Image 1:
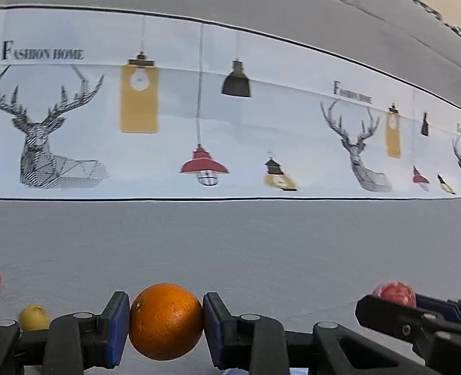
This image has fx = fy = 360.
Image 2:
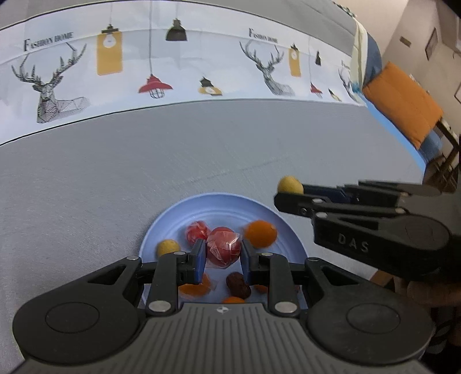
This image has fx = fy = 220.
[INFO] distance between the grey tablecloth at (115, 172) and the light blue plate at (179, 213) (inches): 5
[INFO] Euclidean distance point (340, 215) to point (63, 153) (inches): 15
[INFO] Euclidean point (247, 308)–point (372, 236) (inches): 3
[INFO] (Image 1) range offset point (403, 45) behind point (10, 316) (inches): 21
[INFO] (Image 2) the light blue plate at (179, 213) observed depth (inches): 10
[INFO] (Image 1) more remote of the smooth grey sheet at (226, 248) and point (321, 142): point (321, 142)
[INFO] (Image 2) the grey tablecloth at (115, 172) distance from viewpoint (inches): 11
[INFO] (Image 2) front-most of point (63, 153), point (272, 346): point (272, 346)
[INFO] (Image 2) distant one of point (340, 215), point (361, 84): point (361, 84)
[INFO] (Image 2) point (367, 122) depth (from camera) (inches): 30
